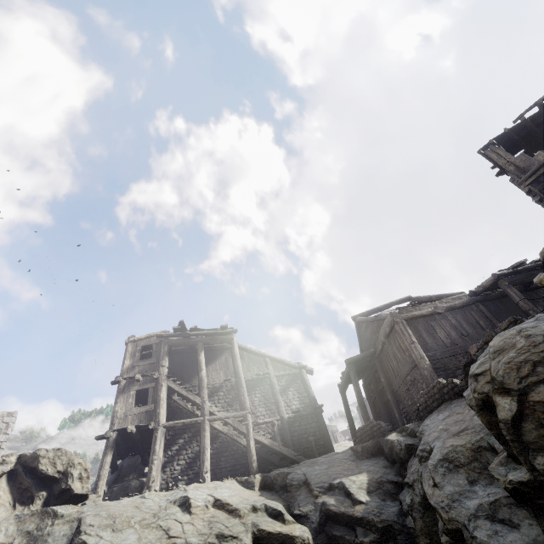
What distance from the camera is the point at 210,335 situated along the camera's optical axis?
64.1 ft

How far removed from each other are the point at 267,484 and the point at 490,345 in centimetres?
1198

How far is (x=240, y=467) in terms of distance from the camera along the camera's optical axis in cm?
1541

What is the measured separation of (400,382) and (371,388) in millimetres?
6138

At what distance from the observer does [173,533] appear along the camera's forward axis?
813 cm

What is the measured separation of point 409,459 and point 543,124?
15.6 meters

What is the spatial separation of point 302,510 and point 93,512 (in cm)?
690

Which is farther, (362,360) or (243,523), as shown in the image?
(362,360)

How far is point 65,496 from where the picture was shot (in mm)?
9094

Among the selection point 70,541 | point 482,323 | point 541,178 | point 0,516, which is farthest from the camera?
point 482,323

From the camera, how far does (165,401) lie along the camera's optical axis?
49.9ft

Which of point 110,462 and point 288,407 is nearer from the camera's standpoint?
point 110,462

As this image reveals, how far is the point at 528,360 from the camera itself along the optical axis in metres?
3.89

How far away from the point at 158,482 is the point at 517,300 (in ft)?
63.2

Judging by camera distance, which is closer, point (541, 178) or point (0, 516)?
point (0, 516)

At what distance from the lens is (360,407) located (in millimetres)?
16875

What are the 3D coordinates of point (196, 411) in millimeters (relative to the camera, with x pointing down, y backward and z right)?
(8691, -16906, -4676)

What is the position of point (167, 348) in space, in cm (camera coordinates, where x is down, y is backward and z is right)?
(491, -1738, -671)

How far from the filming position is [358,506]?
30.1 ft

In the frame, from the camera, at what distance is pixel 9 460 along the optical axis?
9.20 m

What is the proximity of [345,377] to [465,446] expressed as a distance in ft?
45.3

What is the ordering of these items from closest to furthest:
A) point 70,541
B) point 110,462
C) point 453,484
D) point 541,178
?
point 453,484
point 70,541
point 541,178
point 110,462

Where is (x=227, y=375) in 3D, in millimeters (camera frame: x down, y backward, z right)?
(7273, -19156, -3143)
